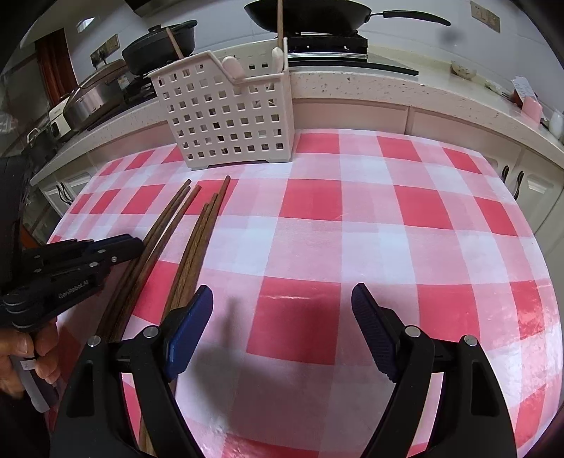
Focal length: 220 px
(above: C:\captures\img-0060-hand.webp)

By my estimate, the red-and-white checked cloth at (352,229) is 17.4 cm from the camera.
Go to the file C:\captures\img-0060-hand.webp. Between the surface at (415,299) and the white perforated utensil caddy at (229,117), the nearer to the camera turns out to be the surface at (415,299).
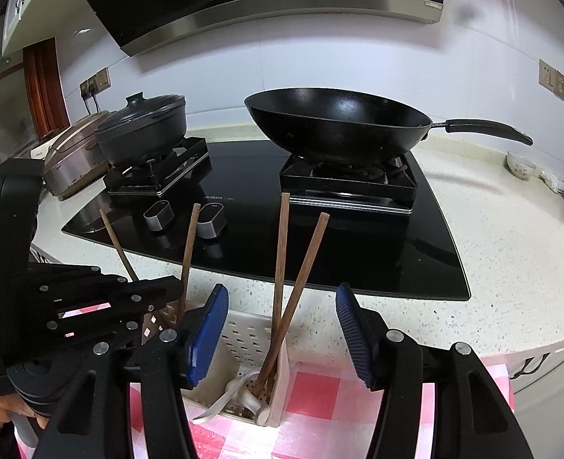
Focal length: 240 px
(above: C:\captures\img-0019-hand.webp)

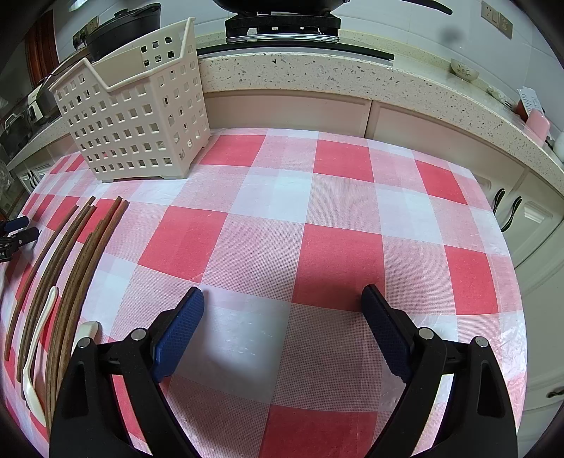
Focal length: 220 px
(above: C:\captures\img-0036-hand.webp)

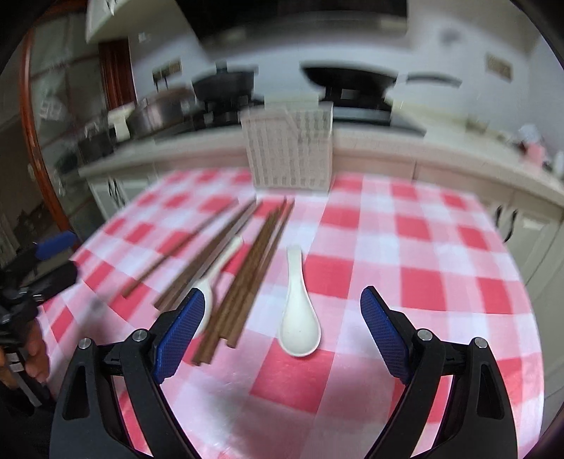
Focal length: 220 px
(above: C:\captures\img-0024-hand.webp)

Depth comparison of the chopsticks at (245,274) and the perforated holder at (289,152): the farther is the perforated holder.
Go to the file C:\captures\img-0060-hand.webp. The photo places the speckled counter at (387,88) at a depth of 21.2 cm.
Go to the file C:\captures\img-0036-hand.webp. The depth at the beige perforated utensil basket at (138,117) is 12.7 cm.
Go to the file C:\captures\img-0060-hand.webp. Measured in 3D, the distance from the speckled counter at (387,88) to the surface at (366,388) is 31.4 cm.
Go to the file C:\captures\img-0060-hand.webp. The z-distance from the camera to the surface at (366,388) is 9.7 cm.
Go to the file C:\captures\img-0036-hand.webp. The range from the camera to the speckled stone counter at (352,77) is 15.1 cm.
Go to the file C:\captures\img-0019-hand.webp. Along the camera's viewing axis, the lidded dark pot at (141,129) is 38.5 cm out.
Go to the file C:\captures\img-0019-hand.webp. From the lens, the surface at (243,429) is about 20.9 cm away.
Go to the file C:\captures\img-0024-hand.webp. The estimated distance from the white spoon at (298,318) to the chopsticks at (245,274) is 8.1 cm.
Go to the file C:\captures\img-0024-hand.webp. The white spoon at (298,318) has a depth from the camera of 18.9 cm.
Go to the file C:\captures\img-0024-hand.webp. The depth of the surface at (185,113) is 84.3 cm.
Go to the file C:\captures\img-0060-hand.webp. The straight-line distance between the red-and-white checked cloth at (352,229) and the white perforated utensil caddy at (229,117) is 17.2 cm.
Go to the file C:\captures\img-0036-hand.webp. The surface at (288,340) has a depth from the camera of 10.5 cm.
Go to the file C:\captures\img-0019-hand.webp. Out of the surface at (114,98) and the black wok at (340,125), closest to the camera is the black wok at (340,125).
